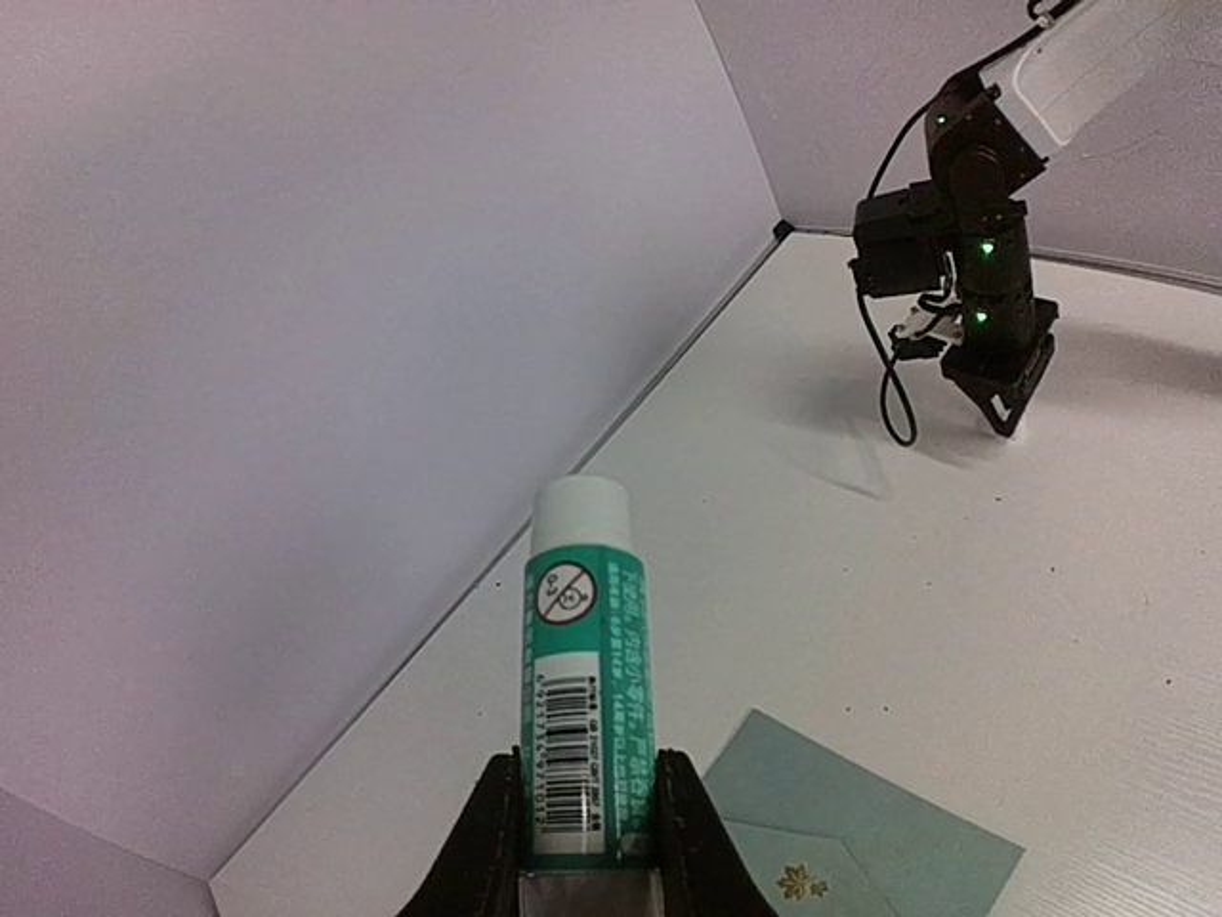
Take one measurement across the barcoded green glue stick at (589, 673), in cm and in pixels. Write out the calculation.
Physical size ~ 1.8 cm
Opposite edges: (524, 673), (648, 673)
Size in pixels = 648 - 524 = 124 px
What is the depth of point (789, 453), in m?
0.592
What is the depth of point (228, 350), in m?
0.467
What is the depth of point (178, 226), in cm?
41.4
